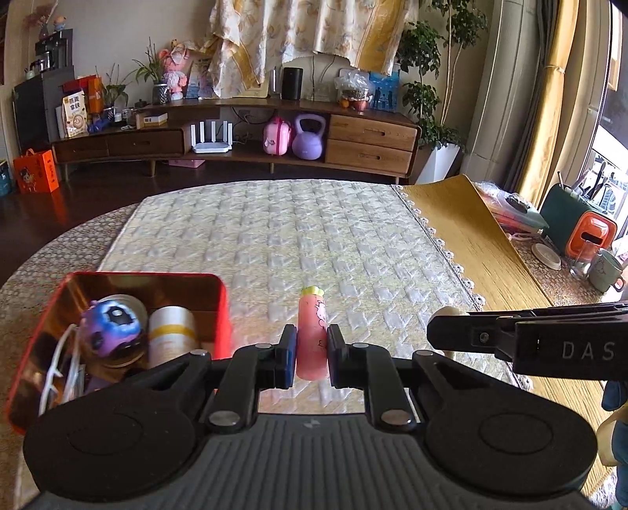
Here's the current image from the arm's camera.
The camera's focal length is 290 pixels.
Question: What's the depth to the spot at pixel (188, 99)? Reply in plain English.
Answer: Around 1541 millimetres.

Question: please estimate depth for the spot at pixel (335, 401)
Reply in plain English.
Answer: About 240 millimetres.

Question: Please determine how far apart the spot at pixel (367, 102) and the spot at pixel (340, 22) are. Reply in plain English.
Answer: 526 millimetres

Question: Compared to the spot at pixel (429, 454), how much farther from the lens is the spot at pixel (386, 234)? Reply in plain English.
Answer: My estimate is 422 millimetres.

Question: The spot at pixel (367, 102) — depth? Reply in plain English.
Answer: 1511 millimetres or so.

